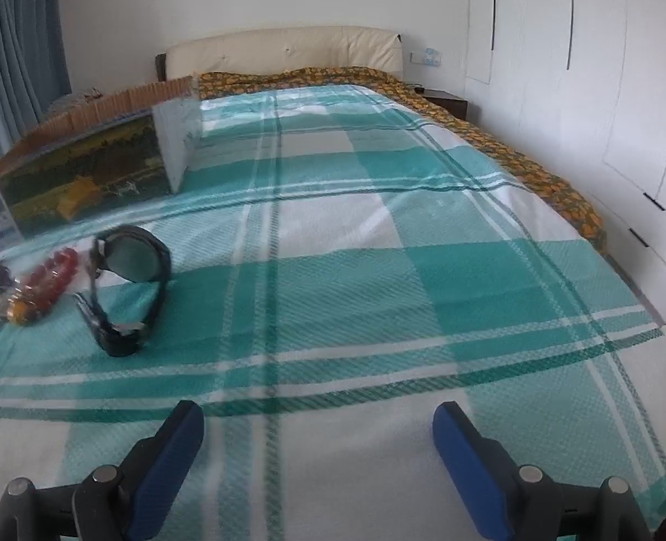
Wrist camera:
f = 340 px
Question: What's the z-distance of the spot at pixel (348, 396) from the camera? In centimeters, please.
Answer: 12.5 centimeters

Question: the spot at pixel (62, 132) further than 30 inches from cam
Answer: No

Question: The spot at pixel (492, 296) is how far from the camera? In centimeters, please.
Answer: 16.8 centimeters

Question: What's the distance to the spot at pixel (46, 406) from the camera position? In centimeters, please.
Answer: 11.2 centimeters

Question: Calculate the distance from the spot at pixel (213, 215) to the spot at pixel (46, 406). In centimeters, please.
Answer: 17.5 centimeters

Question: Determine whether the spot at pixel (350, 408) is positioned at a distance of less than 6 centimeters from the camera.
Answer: No

